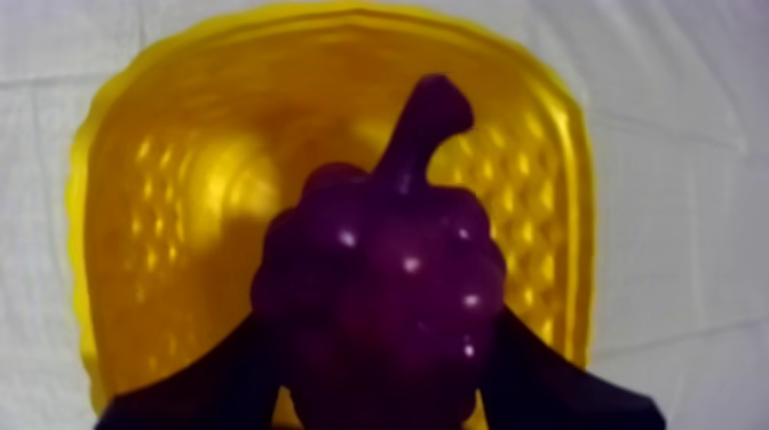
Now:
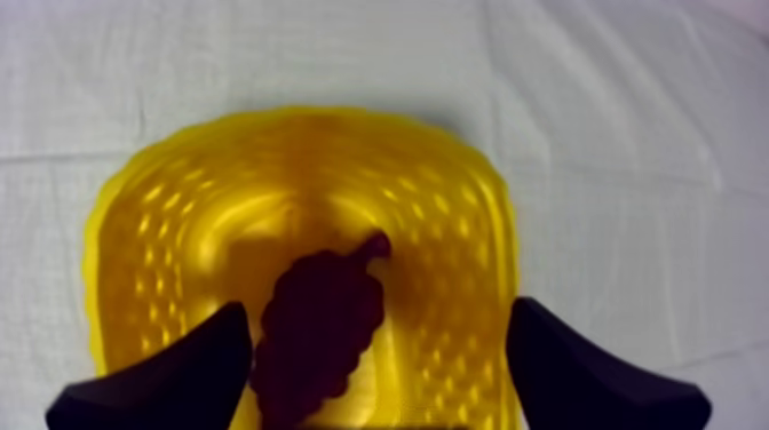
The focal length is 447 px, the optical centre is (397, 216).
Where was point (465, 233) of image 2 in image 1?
[525, 172]
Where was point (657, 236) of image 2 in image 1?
[687, 195]
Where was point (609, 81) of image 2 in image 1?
[646, 31]
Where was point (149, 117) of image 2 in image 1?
[150, 33]
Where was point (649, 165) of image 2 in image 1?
[682, 121]
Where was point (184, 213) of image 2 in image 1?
[191, 137]
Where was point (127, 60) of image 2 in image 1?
out of view
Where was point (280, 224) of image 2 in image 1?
[300, 158]
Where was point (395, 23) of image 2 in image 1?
out of view
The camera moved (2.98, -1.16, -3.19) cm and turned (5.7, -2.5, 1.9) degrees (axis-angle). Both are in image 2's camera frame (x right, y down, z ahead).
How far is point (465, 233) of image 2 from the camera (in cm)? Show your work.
Match in image 1: (525, 172)
Lens distortion: small
With the camera's turn undone = (525, 172) rotated by (-5.7, 2.5, -1.9) degrees = (545, 212)
Disparity in x = 545 - 465 = 80 px
Pixels from centre = 545 - 397 = 148 px
Depth = (focal length * move right - pixels from centre * move ahead) / disparity = (447 * 2.98 - 148 * (-3.19)) / 80 = (1332.06 - (-472.12)) / 80 = 1804.18 / 80 = 22.6 cm
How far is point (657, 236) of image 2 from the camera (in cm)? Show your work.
Match in image 1: (687, 195)
Lens distortion: too large to triangulate
Depth by eye ~ 32.7 cm
